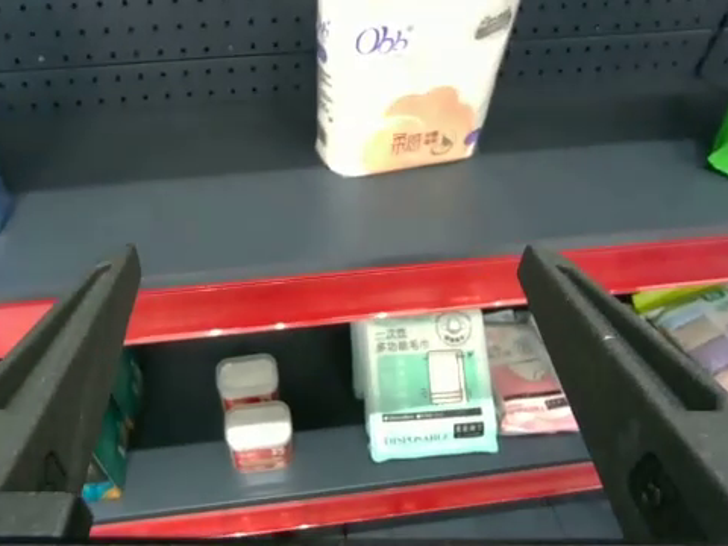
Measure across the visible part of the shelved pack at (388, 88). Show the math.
Real size ~ 15.0 cm
Endpoints: (317, 88), (493, 88)
Size in the image = 493 - 317 = 176 px
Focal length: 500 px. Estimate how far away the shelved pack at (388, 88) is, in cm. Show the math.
Depth = focal length * real size / size in the image = 500 * 15.0 / 176 = 42.6 cm
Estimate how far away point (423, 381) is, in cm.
69.1
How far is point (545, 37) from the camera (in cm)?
57.9
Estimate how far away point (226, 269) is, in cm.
36.8
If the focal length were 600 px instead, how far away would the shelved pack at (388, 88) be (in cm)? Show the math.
Depth = focal length * real size / size in the image = 600 * 15.0 / 176 = 51.1 cm
